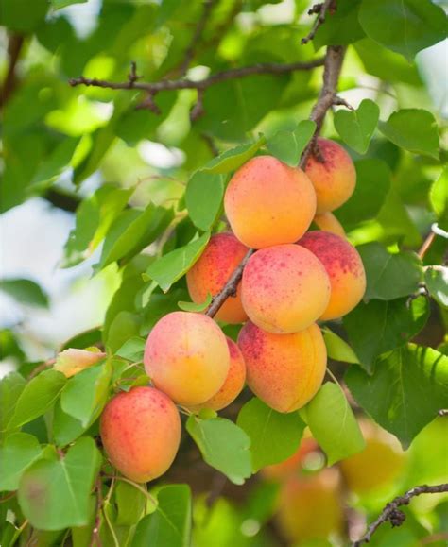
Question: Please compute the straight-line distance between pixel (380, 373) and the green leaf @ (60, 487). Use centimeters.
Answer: 23.7

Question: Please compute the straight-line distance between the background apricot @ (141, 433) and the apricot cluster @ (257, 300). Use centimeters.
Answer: 9.2

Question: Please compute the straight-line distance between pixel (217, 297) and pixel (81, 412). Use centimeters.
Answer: 11.6

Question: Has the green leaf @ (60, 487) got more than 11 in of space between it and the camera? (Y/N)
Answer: Y

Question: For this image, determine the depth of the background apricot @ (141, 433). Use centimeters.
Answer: 67.8

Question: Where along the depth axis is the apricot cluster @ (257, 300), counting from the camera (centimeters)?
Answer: 70.9

